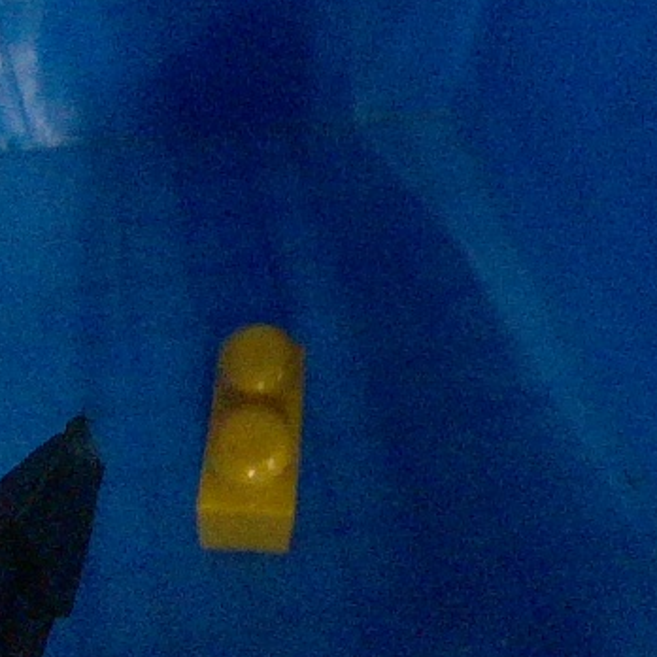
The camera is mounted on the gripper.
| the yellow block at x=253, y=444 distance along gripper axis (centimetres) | 10.3 |
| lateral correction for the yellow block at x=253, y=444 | left |
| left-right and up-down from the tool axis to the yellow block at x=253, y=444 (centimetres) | left 3.3, then down 9.1 |
